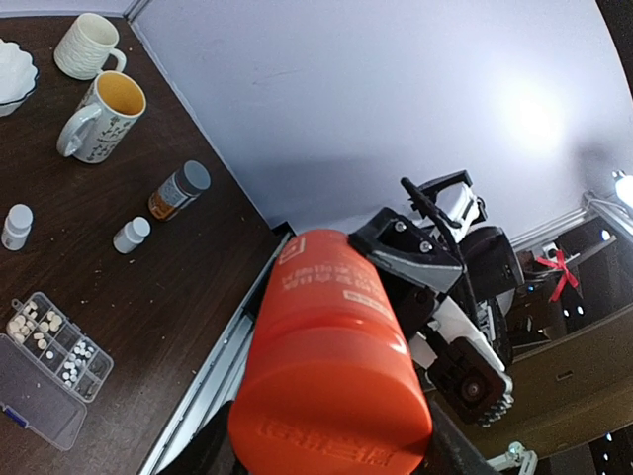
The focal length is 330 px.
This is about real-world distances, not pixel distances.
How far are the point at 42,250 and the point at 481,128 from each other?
2.632 ft

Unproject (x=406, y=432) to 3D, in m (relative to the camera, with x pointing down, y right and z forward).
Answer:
(0.044, 0.019, 0.069)

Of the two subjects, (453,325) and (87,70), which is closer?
(453,325)

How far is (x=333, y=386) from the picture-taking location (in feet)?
0.212

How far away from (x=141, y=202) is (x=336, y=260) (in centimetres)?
47.5

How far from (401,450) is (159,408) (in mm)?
408

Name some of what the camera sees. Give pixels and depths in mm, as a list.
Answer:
- grey cap (198, 176): 464 mm

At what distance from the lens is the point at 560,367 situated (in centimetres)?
218.2

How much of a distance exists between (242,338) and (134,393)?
23.2 centimetres

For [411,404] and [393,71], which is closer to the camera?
[411,404]

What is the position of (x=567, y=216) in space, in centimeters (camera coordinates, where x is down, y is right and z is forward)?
(-7.7, 59.5, 67.1)

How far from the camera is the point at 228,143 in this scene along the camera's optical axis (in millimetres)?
767

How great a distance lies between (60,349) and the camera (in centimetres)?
28.0

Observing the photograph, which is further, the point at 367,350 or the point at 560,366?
the point at 560,366

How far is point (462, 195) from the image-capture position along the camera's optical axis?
0.468 metres

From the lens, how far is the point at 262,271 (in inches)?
26.96

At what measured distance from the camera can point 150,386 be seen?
36.9cm

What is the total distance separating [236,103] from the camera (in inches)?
28.13
